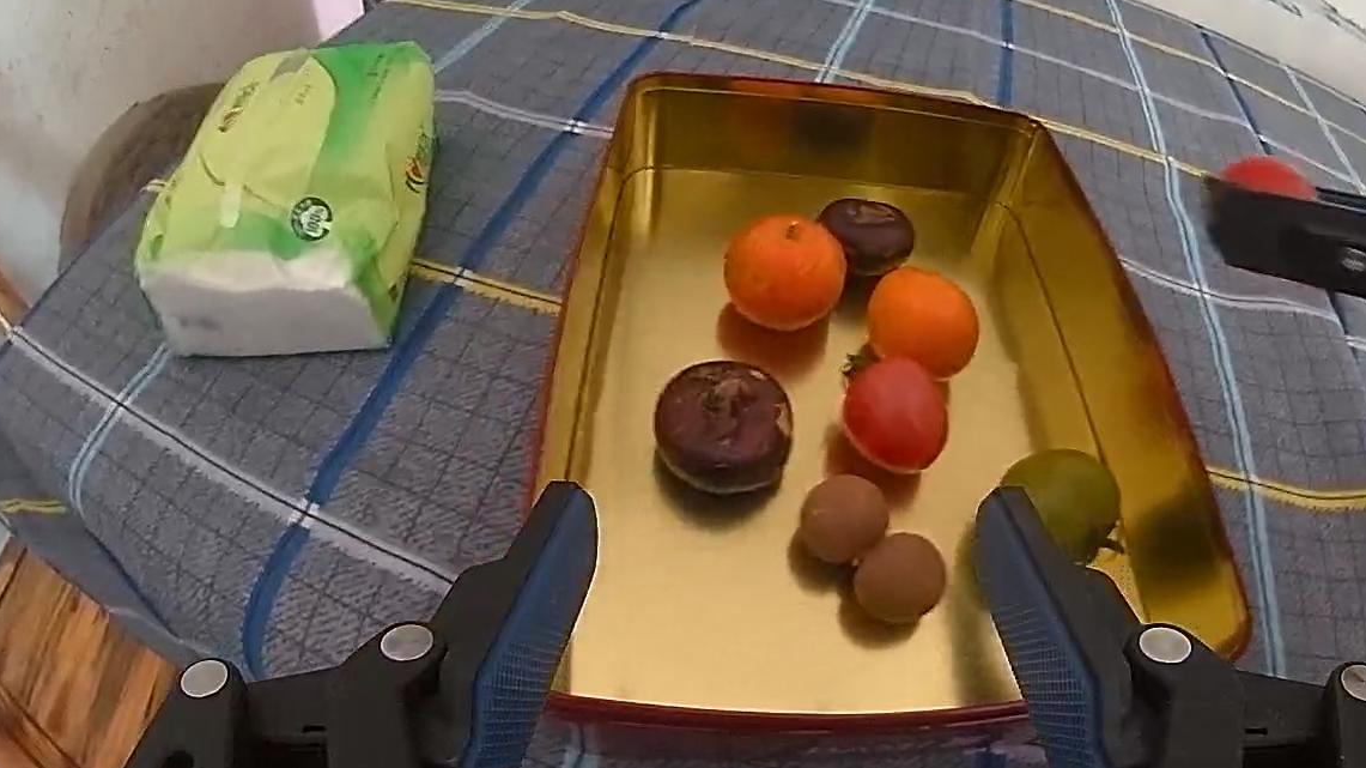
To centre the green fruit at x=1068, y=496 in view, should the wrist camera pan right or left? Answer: right
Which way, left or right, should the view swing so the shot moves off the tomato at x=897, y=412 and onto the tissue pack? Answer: left
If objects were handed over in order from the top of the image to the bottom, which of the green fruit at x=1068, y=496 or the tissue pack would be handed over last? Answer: the green fruit
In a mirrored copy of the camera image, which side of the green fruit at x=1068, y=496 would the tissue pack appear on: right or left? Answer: right
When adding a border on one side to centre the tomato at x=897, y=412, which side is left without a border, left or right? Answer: left
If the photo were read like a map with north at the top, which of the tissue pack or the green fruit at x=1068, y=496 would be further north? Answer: the tissue pack
